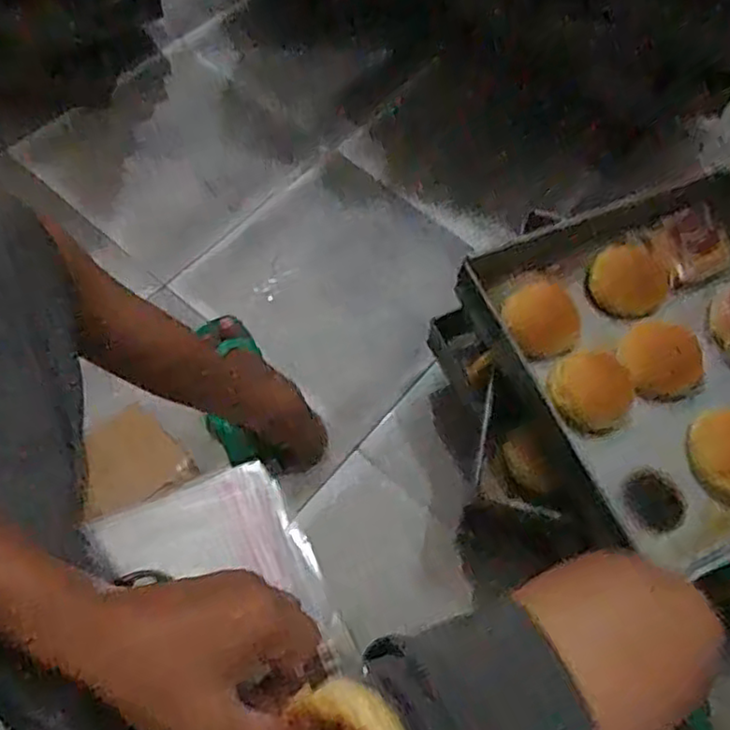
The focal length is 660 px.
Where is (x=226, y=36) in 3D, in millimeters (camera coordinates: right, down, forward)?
(-270, -637, 1276)

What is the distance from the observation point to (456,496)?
92.4 cm

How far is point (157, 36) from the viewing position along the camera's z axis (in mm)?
1249

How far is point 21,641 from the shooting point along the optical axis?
31.1 centimetres

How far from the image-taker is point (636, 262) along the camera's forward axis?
0.847m

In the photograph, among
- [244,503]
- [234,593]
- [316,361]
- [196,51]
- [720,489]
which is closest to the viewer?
[234,593]

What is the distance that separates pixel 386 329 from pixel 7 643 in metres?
0.831

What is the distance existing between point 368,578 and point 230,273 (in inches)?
21.42

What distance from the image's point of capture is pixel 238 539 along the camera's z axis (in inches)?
19.65

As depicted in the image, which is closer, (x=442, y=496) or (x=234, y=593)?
(x=234, y=593)

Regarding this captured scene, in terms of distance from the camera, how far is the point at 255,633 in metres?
0.340

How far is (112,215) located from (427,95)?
23.47 inches

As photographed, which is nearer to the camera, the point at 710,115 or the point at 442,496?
the point at 442,496

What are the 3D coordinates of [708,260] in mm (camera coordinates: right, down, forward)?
(444, -135, 850)

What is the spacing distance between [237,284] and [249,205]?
174 millimetres

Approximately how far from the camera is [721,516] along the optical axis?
754 millimetres

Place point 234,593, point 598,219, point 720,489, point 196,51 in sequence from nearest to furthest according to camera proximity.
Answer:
1. point 234,593
2. point 720,489
3. point 598,219
4. point 196,51

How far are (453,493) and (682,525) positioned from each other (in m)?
0.297

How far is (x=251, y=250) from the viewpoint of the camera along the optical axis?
3.682 ft

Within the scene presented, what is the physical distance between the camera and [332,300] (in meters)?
1.106

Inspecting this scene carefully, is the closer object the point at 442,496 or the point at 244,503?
the point at 244,503

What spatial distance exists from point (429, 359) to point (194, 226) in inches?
19.42

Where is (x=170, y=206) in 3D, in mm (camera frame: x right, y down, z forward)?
(-351, -287, 1187)
